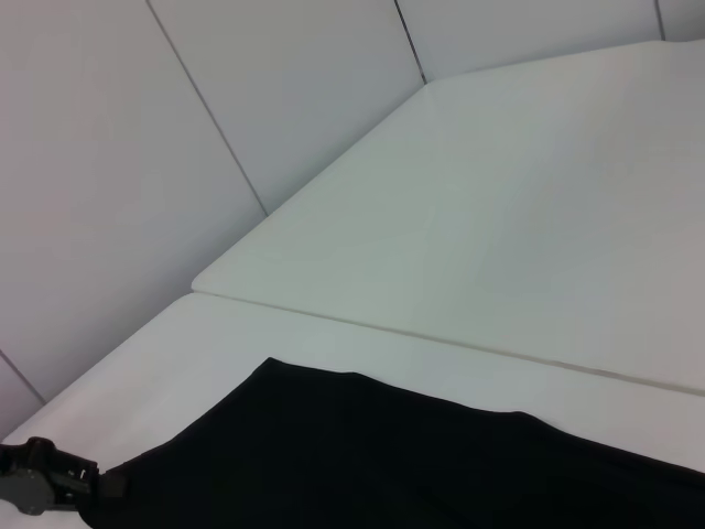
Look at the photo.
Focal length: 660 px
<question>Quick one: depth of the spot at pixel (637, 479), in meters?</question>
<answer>0.38 m from the camera.</answer>
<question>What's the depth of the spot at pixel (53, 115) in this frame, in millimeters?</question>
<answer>About 805 mm.</answer>
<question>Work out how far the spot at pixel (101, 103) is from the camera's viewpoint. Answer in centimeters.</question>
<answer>Roughly 84 cm.</answer>
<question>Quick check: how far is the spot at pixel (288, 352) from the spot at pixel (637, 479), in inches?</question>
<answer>I'd say 14 in.</answer>
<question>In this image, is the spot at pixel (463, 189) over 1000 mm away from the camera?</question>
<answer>no</answer>
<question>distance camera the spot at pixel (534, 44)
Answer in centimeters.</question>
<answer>Roughly 101 cm.</answer>
